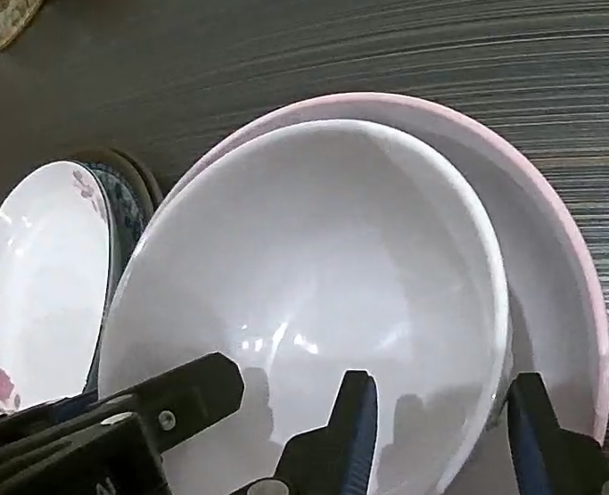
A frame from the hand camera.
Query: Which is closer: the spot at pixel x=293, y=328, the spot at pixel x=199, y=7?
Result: spot at pixel x=293, y=328
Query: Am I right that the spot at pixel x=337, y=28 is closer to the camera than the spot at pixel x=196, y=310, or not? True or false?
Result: False.
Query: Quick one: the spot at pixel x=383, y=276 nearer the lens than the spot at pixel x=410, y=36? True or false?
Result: True.
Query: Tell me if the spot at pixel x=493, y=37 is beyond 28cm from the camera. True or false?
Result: False.
